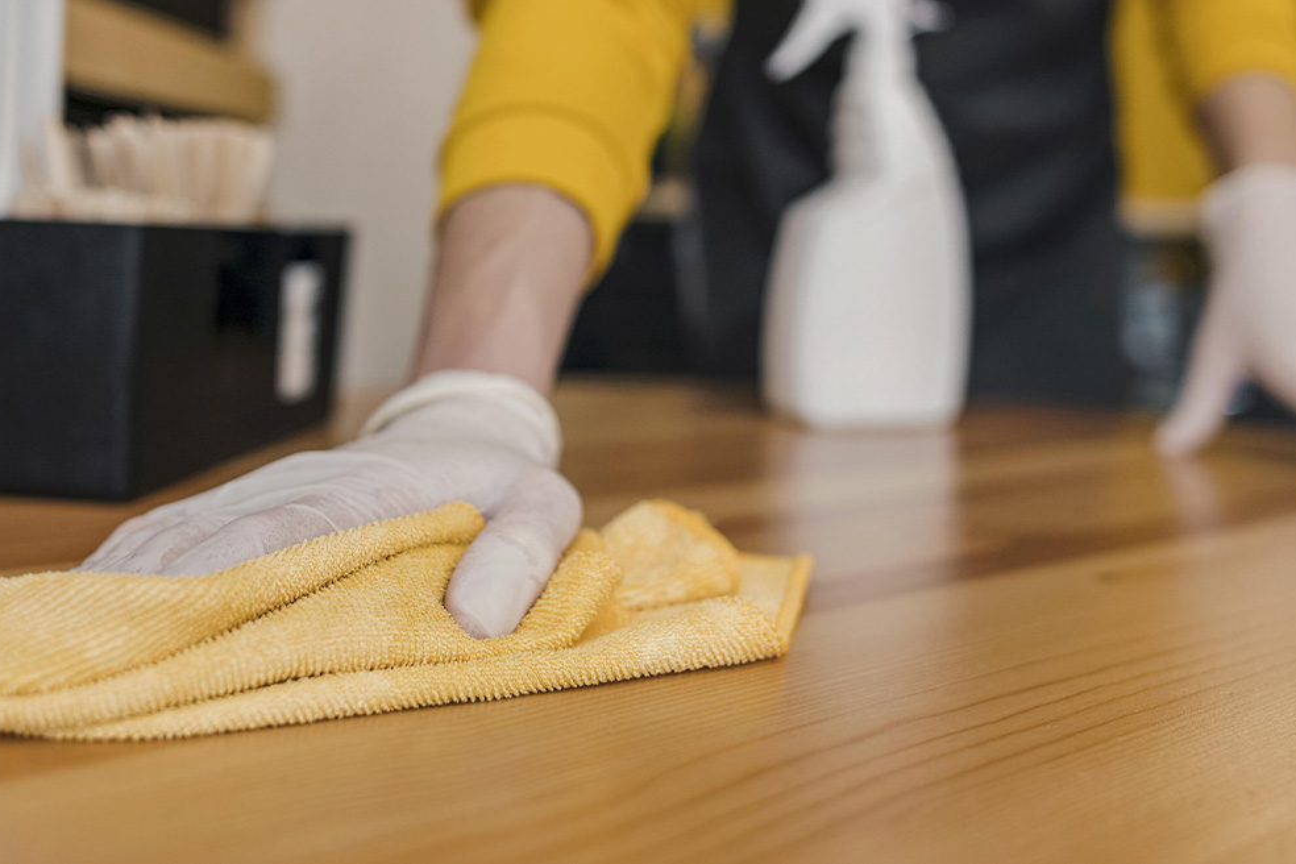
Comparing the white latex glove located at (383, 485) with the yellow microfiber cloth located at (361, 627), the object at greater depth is the white latex glove.
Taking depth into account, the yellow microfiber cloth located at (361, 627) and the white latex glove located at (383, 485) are ten centimetres apart.
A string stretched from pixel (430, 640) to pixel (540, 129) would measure thirty-one centimetres.
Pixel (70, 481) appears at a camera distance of sixty-one centimetres.
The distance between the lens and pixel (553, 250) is sixty-six centimetres.
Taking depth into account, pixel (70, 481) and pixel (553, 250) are twenty-three centimetres apart.
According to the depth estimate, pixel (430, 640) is forty-three centimetres from the camera.
